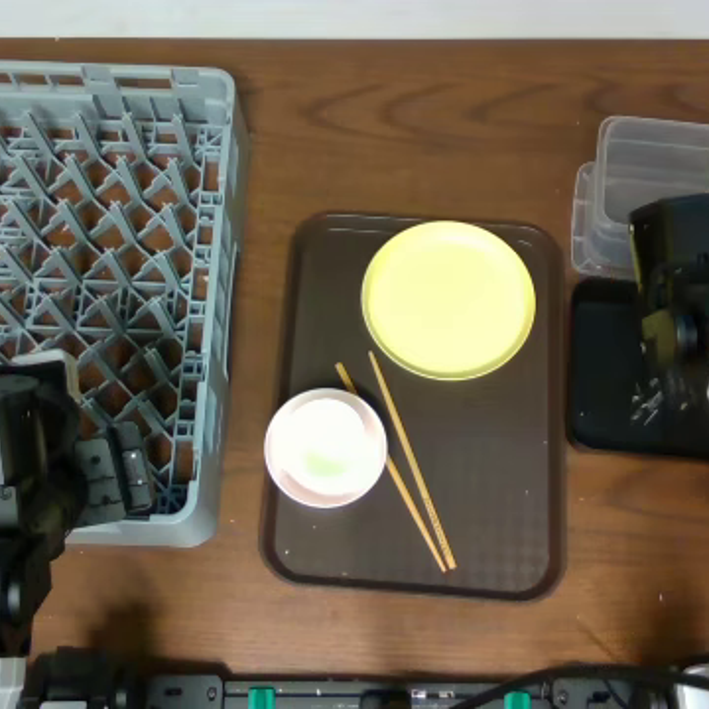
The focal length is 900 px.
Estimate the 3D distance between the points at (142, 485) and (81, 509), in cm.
5.3
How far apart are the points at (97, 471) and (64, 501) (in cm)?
5.1
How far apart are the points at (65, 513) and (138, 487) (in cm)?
8.0
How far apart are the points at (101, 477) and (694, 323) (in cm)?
41.3
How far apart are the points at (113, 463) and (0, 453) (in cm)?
13.2
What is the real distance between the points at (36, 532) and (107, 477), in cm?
11.9
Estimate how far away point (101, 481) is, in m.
0.65
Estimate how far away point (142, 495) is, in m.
0.67
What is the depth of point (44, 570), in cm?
52.1
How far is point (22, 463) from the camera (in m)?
0.54
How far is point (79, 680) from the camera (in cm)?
68.7
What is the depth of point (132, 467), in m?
0.66
